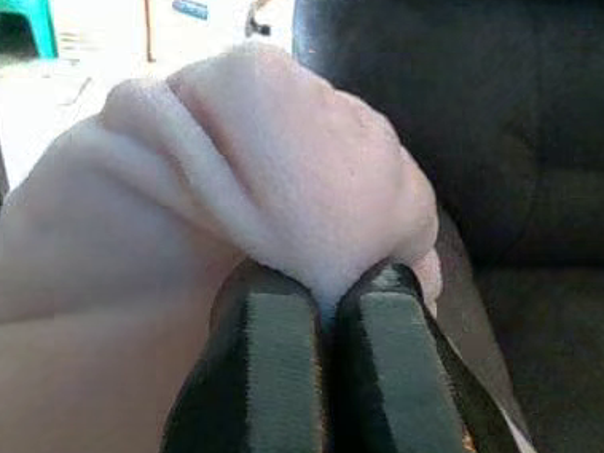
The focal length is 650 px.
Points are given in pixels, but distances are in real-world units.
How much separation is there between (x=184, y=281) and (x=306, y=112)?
0.111 feet

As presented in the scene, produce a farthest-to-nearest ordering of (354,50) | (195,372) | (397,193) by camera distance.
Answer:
(354,50) → (397,193) → (195,372)

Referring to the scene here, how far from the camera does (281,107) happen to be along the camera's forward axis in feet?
0.315

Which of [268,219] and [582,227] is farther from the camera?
[582,227]

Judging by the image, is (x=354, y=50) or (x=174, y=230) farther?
(x=354, y=50)

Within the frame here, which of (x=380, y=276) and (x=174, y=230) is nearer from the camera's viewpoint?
(x=380, y=276)

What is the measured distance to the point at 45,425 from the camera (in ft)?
0.367

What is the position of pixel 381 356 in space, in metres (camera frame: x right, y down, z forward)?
(0.008, 0.013, 0.067)

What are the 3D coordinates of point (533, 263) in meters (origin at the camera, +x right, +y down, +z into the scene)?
(0.280, 0.046, 0.805)

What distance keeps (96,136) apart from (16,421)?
0.174ft

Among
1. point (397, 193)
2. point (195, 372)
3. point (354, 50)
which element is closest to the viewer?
point (195, 372)

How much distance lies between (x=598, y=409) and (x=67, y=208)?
59.7cm

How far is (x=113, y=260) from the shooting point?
0.364ft

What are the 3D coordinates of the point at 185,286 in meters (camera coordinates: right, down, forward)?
(-0.019, 0.010, 0.106)

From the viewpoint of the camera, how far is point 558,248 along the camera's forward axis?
796 mm

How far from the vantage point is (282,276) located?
83mm

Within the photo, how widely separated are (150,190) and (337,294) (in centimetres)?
3.9

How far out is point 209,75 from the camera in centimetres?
10.2

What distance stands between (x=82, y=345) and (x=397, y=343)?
0.219 feet

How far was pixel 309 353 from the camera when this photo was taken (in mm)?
68

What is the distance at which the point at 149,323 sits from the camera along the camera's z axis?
0.359ft

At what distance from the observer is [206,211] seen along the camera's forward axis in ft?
0.314
